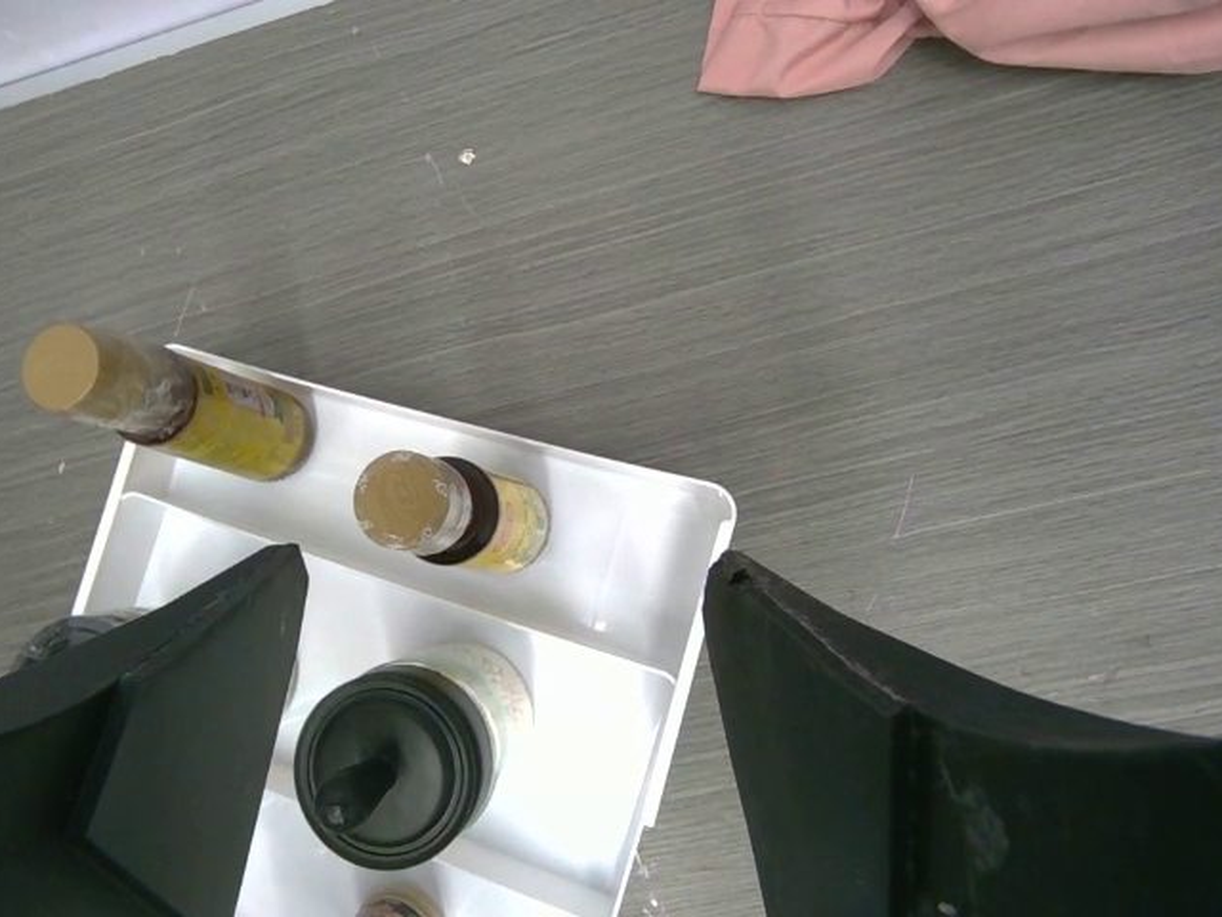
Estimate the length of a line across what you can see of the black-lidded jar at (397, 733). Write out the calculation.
True size ≈ 5.9 cm
Opposite edges: (348, 684), (479, 815)
Size in pixels = sqrt((479 - 348)^2 + (815 - 684)^2) = 185 px
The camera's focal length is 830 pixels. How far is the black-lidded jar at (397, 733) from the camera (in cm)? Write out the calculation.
Distance from the camera = focal length * true size / size in pixels = 830 * 5.9 / 185 = 26.5 cm
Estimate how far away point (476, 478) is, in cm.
27.0
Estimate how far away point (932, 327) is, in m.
0.356
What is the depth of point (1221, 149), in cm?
34.3
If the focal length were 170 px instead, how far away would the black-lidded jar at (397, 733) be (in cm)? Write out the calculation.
Distance from the camera = focal length * true size / size in pixels = 170 * 5.9 / 185 = 5.4 cm
